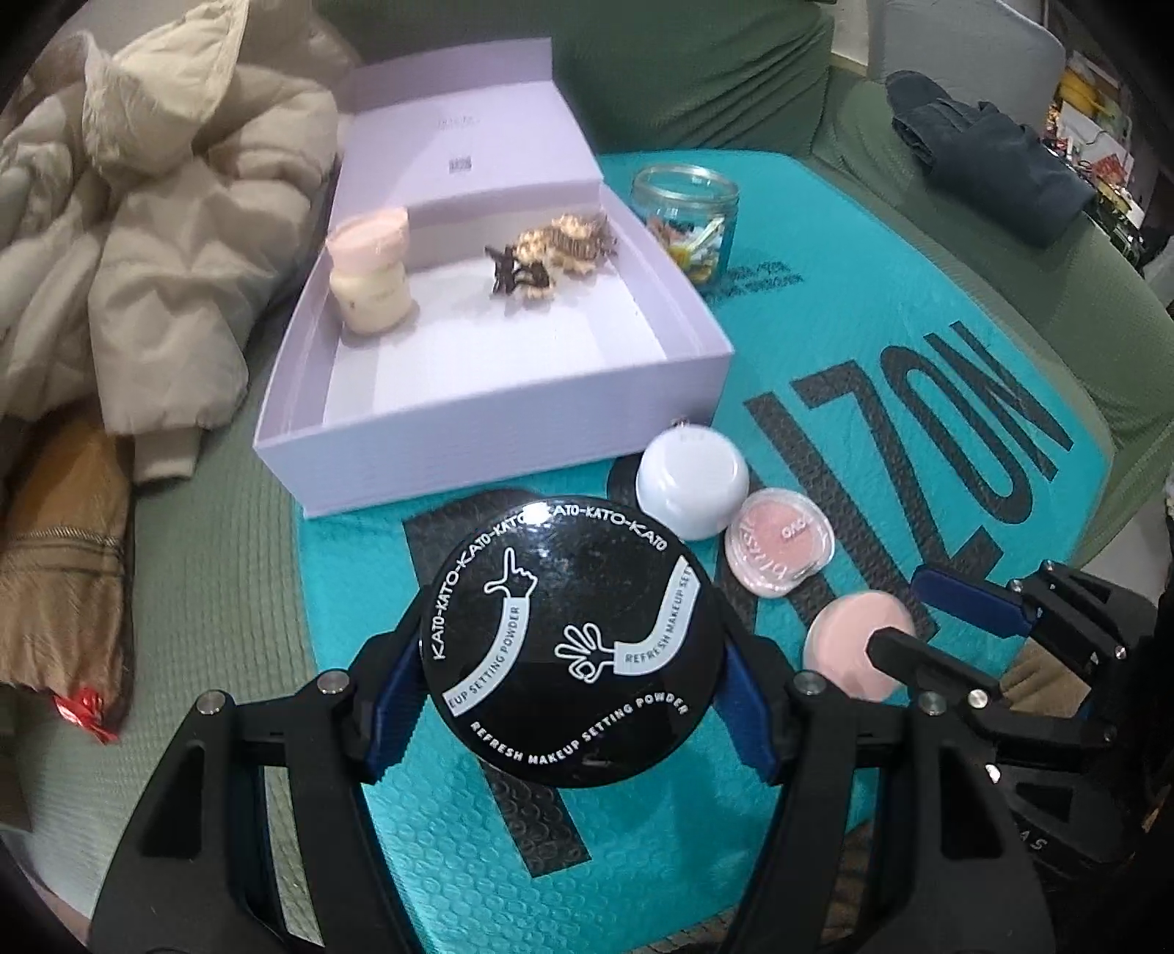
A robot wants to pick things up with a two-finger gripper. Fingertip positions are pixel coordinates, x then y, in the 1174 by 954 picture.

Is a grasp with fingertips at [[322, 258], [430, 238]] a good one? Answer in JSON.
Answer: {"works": true}

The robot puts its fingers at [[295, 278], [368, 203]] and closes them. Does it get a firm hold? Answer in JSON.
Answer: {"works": false, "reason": "slips"}

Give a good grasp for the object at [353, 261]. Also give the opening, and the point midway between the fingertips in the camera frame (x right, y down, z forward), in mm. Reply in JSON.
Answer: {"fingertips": [[330, 296], [411, 218]], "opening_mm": 82, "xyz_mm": [-136, -147, 258]}

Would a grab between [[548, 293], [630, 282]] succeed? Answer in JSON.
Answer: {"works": false, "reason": "finger_hits_object"}

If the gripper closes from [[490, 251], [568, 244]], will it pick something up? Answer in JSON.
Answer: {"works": false, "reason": "misses"}

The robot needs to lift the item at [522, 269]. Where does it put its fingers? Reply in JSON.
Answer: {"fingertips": [[475, 286], [569, 276]]}

